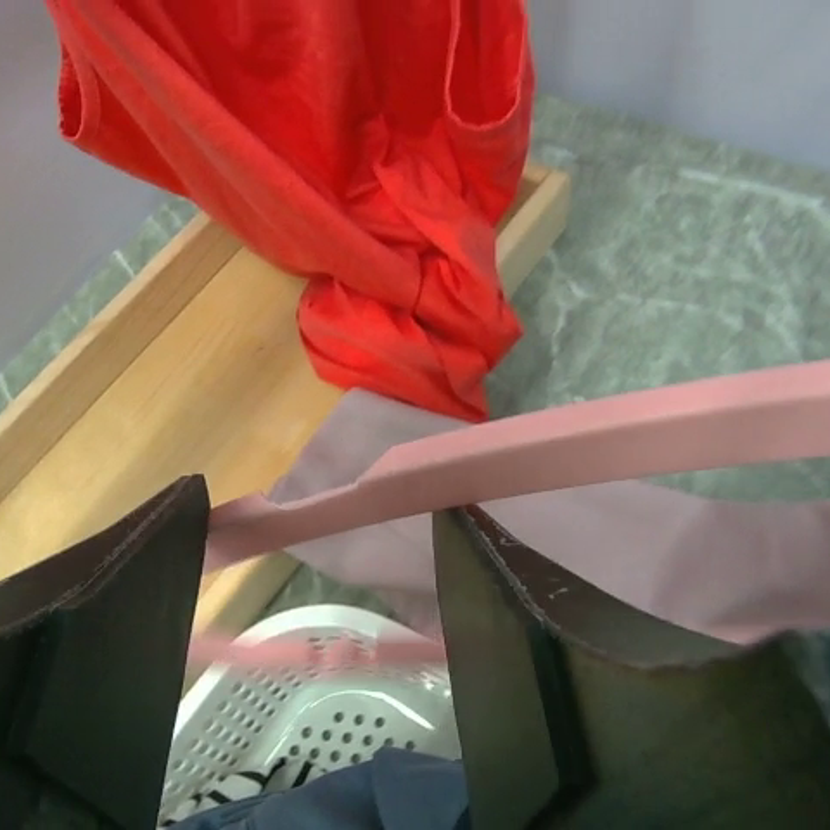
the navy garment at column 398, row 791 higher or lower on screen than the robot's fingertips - lower
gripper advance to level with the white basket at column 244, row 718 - 27mm
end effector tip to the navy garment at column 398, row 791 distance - 185mm
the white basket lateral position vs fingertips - 52mm left
